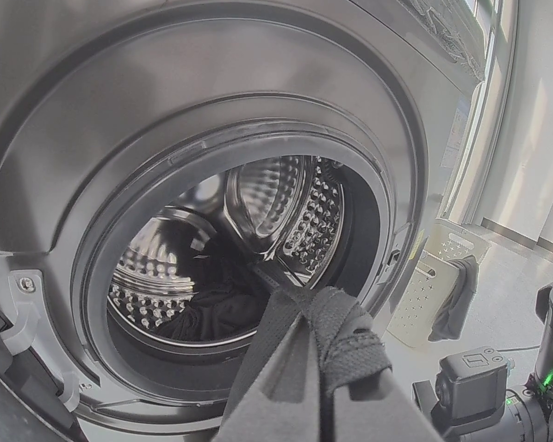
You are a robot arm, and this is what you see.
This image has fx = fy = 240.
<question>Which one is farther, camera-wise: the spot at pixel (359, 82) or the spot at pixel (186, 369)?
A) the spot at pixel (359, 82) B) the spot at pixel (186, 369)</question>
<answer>B) the spot at pixel (186, 369)</answer>
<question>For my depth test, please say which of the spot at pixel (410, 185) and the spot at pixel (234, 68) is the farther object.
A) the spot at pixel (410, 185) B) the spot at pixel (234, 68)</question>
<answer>A) the spot at pixel (410, 185)</answer>
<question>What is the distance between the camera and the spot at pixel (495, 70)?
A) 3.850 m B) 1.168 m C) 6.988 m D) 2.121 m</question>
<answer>B) 1.168 m</answer>
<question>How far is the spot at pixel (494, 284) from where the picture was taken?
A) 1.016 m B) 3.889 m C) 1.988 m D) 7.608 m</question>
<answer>A) 1.016 m</answer>
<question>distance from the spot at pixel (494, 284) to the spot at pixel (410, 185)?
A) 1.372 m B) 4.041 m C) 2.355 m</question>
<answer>A) 1.372 m</answer>
